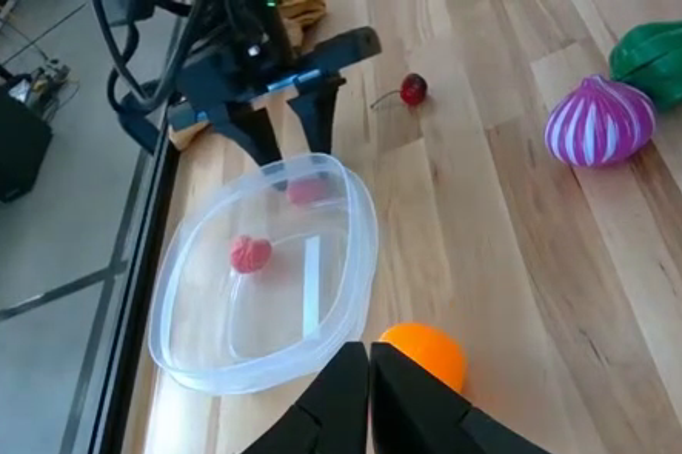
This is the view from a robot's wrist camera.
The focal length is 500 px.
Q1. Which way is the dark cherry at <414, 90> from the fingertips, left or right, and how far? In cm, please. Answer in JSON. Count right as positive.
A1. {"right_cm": 5.5}

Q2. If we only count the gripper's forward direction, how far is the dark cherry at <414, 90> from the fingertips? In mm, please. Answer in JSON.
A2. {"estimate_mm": 324}

